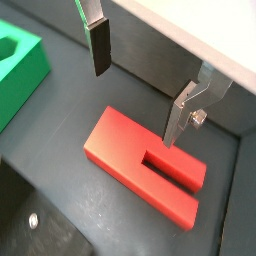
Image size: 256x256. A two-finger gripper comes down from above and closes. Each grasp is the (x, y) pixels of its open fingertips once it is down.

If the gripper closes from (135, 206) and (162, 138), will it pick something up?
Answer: Yes

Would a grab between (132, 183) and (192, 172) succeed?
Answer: No

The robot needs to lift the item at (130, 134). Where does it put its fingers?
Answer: [[136, 206], [165, 141]]

